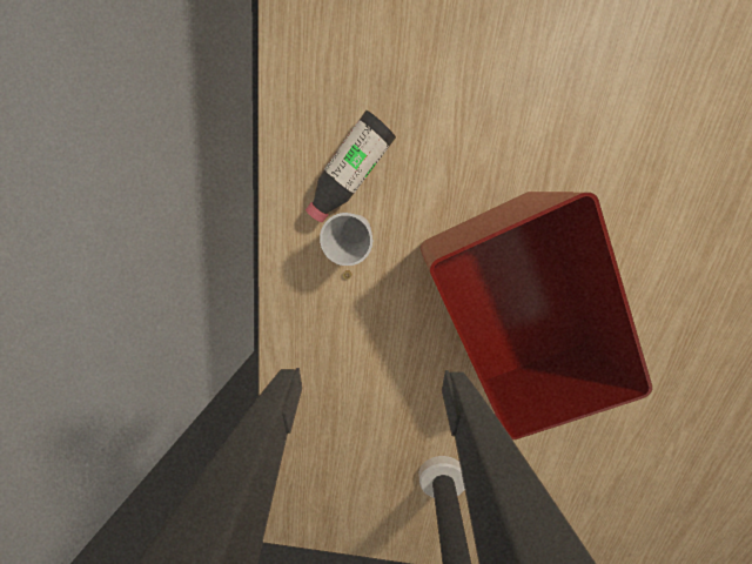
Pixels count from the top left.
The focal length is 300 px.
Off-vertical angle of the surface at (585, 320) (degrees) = 0 deg
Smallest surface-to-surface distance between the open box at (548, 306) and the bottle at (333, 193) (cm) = 12.4 cm
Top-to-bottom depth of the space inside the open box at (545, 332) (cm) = 12.9 cm
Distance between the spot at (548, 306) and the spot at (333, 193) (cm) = 37.4 cm
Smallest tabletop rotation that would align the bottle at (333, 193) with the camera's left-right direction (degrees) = 51 deg
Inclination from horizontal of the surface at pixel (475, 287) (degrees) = 0 deg
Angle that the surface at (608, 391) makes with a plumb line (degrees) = 0 deg
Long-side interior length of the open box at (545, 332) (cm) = 26.4 cm
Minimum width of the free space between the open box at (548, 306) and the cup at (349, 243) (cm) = 7.0 cm
